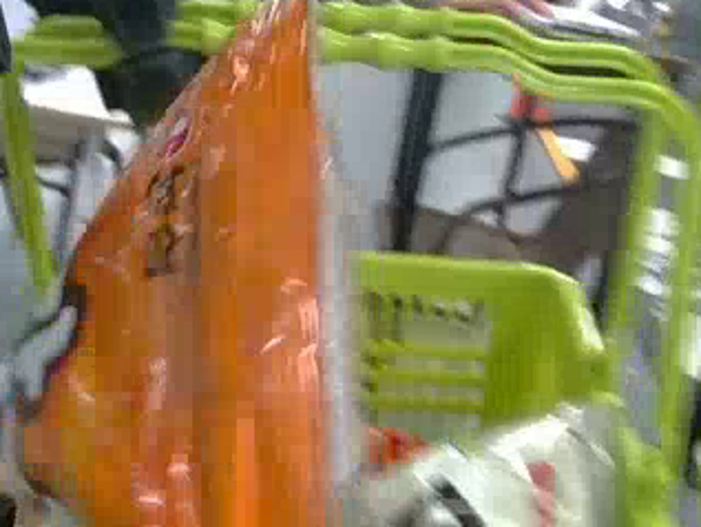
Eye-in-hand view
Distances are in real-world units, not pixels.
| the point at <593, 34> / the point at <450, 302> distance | 85.7cm |
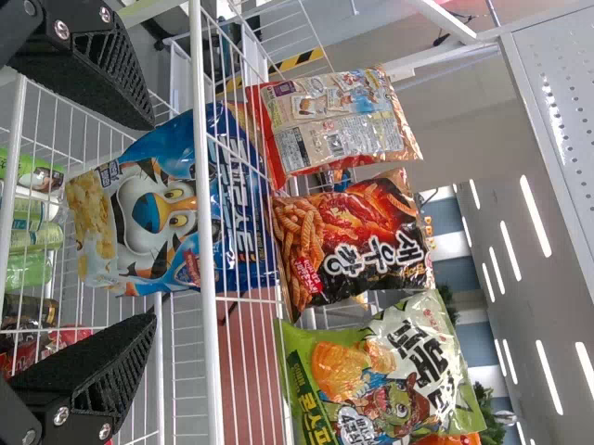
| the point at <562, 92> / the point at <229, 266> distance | 49.1cm |
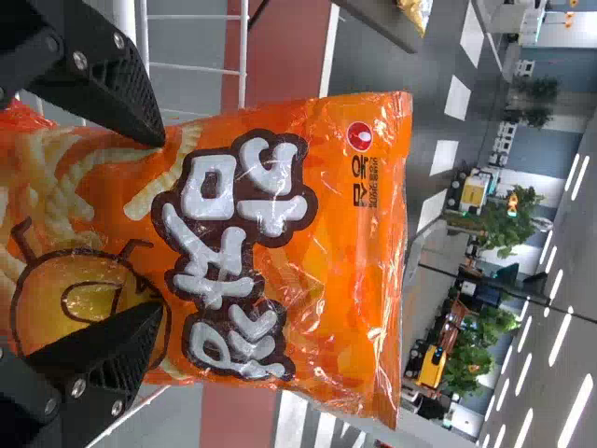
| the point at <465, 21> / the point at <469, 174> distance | 318.7cm |
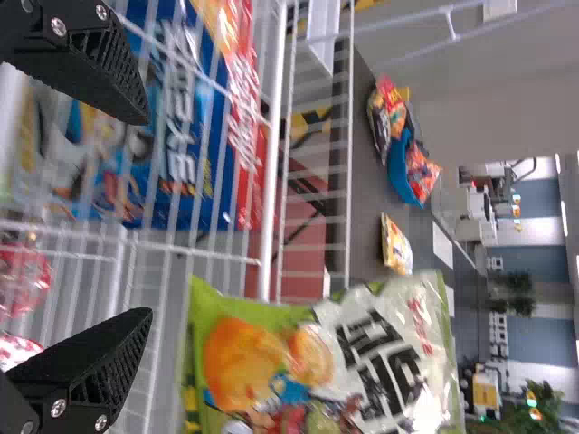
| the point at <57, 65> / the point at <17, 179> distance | 37.0cm |
